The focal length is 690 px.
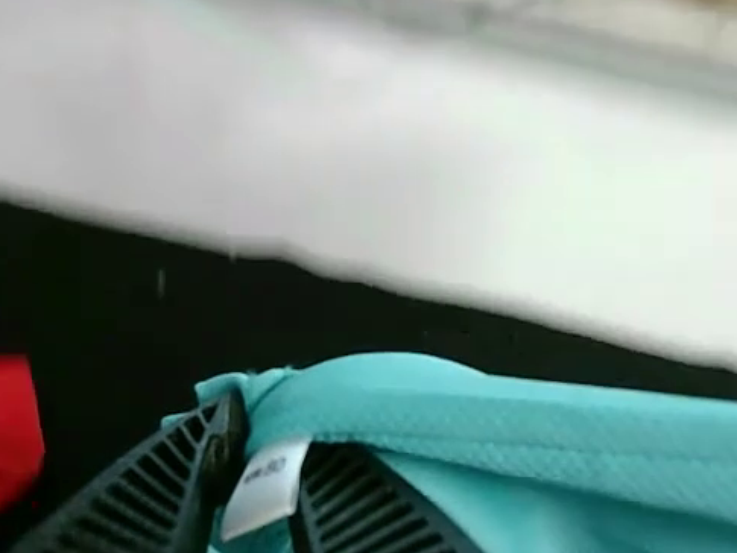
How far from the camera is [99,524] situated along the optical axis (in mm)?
86

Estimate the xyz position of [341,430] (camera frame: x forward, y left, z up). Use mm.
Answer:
(111, 4, -25)

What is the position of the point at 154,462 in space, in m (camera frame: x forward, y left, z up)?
(0.101, 0.032, -0.028)

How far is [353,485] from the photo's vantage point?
10.0 cm

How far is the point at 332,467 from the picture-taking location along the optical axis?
10.4 centimetres

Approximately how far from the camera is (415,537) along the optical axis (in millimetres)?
87

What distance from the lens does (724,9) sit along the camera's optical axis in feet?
1.692

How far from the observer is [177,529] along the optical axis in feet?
0.292

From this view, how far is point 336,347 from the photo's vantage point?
612 millimetres

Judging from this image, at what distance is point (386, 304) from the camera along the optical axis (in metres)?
0.657

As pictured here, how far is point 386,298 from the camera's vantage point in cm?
66.3
